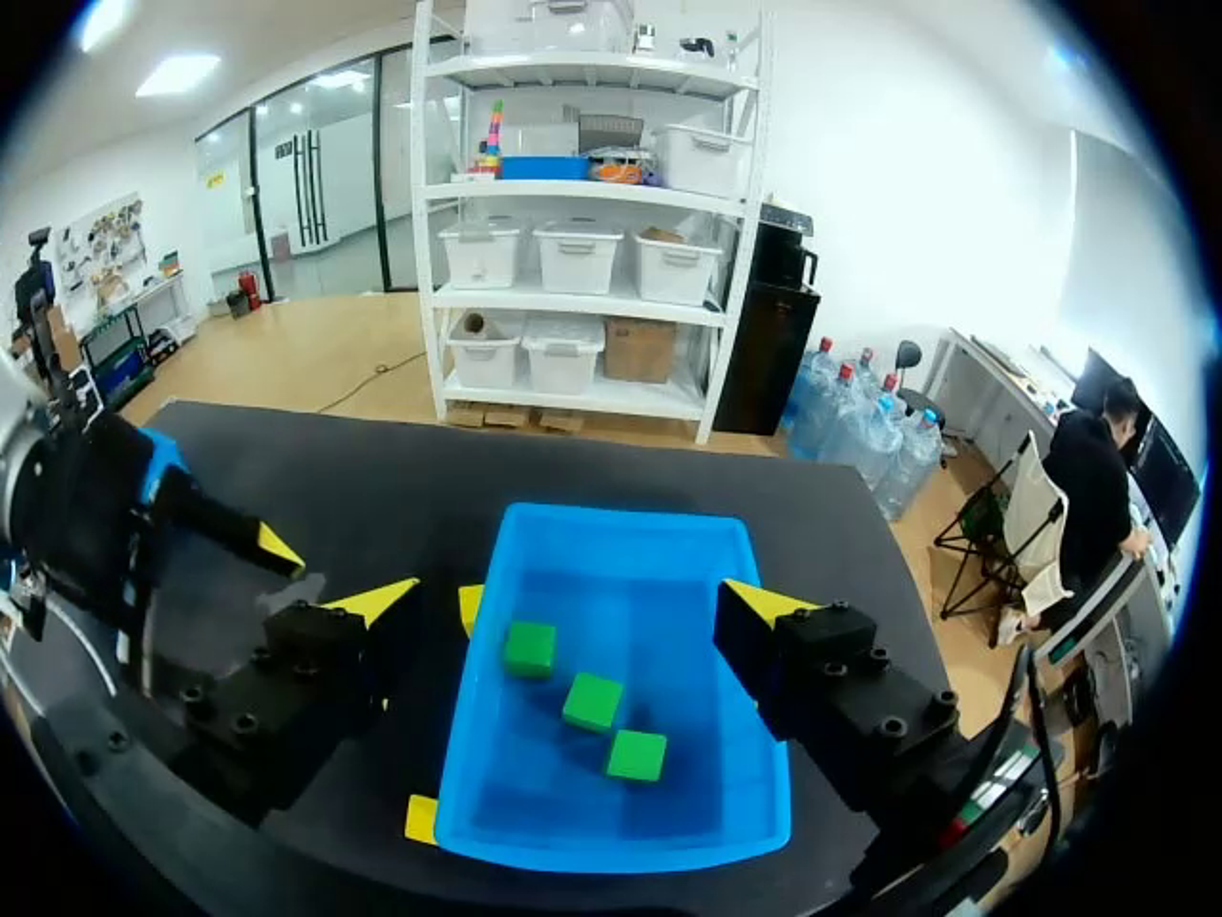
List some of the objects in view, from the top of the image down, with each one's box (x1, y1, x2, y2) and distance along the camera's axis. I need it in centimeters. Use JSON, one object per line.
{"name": "white storage bin", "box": [655, 124, 750, 199], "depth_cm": 100.1}
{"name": "blue plastic bin", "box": [502, 157, 588, 180], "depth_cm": 109.0}
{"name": "white metal shelf", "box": [424, 180, 745, 218], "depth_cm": 110.0}
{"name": "white storage bin", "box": [437, 216, 523, 288], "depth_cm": 129.5}
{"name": "white storage bin", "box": [533, 218, 622, 294], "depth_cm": 124.2}
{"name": "white storage bin", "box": [634, 233, 722, 306], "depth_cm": 126.0}
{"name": "white metal shelf", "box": [432, 273, 726, 329], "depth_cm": 133.2}
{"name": "white storage bin", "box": [447, 311, 525, 390], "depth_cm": 147.2}
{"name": "white storage bin", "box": [521, 313, 605, 395], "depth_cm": 146.6}
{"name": "large water bottle", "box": [779, 336, 838, 432], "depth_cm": 147.9}
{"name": "white metal shelf", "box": [445, 357, 705, 420], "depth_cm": 165.1}
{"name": "large water bottle", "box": [874, 409, 941, 522], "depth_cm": 110.6}
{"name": "green cube", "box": [502, 621, 556, 678], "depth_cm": 22.7}
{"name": "green cube", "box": [563, 672, 622, 732], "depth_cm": 20.2}
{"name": "green cube", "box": [605, 730, 666, 781], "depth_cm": 17.5}

